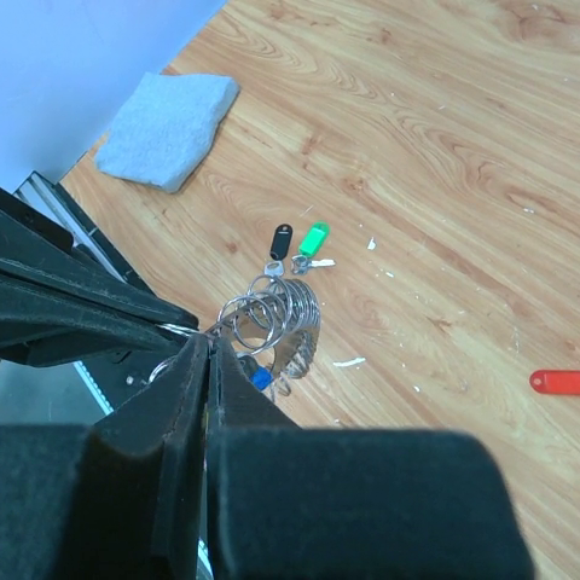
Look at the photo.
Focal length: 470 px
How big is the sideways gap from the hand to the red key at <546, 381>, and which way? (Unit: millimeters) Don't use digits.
Two hundred ninety-four millimetres to the right.
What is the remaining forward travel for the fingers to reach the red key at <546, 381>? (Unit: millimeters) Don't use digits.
One hundred twenty-seven millimetres.
